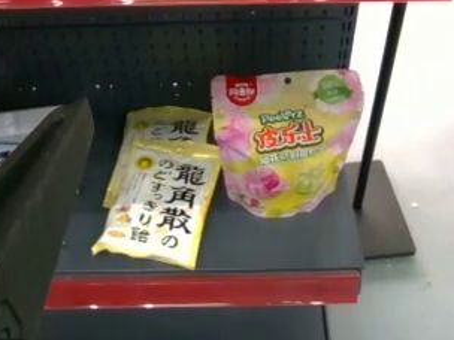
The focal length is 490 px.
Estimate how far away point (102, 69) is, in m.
0.758
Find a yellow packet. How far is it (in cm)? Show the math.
Position in the image: (160, 209)
Edge pixels: (120, 191), (207, 213)
Span in the image = √((207 - 120)² + (213 - 191)²) = 90 px
True span ≈ 12.2 cm
Depth = focal length × true span / span in the image = 490 × 12.2 / 90 = 66.4 cm
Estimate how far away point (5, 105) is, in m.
0.803
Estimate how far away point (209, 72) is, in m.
0.761
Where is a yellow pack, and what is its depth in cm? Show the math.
Position in the image: (287, 115)
Edge pixels: (220, 148), (351, 140)
Span in the image = √((351 - 220)² + (148 - 140)²) = 131 px
True span ≈ 16.1 cm
Depth = focal length × true span / span in the image = 490 × 16.1 / 131 = 60.2 cm
